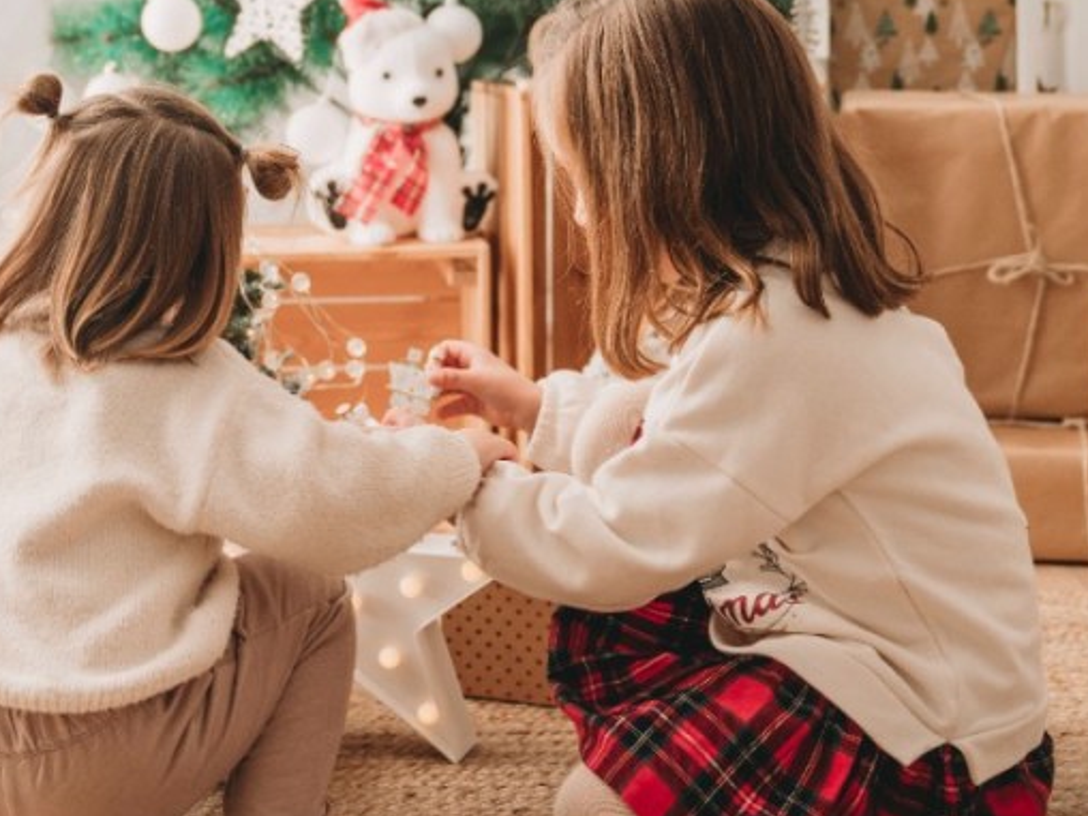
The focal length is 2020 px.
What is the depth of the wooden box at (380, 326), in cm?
246.7
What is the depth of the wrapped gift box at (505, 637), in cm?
181.7
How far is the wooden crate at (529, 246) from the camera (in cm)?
226.4
